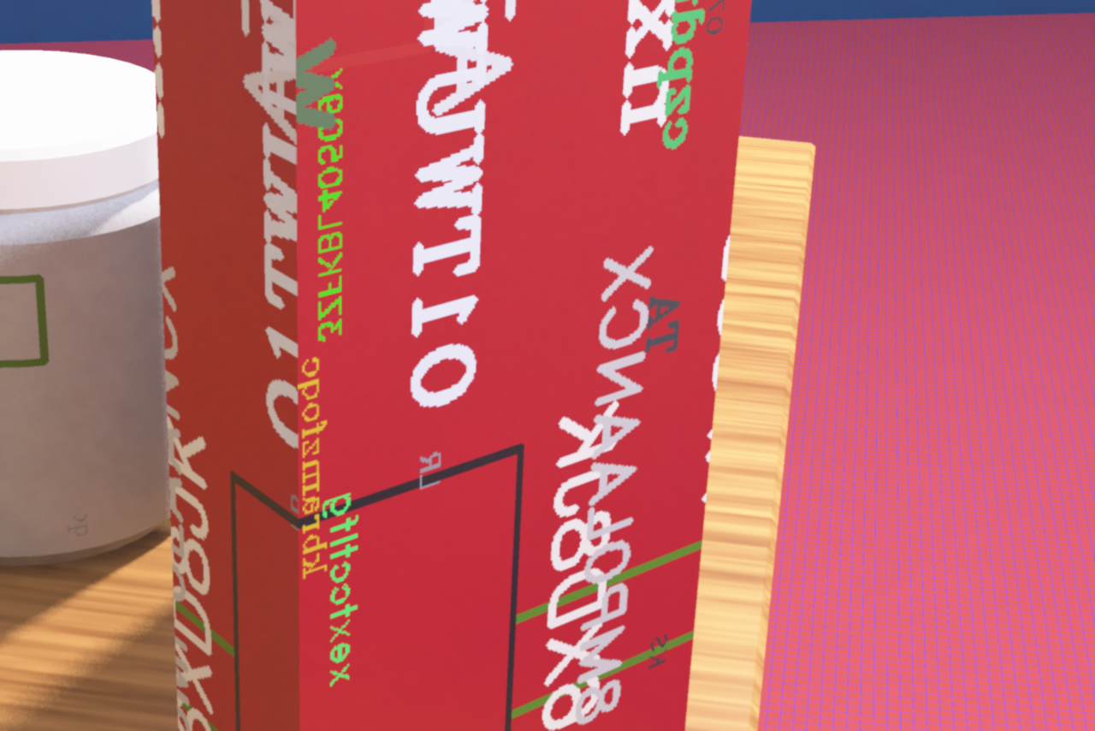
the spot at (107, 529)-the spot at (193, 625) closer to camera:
spot at (193, 625)
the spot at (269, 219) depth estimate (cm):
30.1
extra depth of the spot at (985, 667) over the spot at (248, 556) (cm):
172.7
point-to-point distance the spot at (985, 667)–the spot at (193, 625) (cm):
179.7
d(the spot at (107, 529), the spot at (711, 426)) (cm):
17.3
